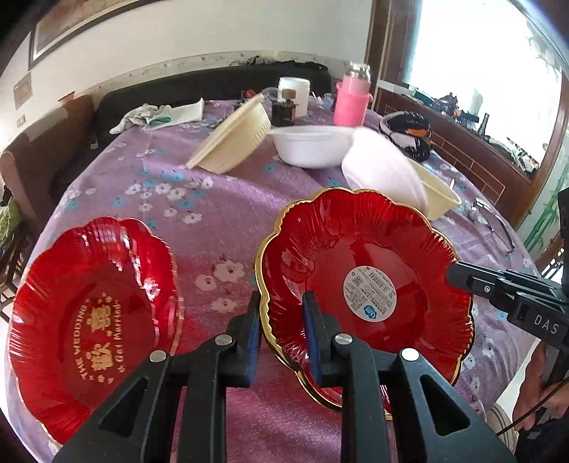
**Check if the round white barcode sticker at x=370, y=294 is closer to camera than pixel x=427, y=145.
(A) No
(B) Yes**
(B) Yes

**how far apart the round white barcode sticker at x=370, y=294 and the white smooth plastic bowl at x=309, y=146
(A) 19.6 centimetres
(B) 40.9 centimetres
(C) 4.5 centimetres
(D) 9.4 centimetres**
(A) 19.6 centimetres

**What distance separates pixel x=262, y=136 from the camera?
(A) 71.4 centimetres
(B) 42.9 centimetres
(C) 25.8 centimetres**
(C) 25.8 centimetres

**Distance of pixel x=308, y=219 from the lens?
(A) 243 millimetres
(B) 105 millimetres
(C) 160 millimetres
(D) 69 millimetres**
(C) 160 millimetres

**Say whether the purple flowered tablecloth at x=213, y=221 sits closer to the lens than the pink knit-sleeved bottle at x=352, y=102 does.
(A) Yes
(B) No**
(A) Yes

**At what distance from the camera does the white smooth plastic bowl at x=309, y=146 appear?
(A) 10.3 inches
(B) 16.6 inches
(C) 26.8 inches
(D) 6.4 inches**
(A) 10.3 inches

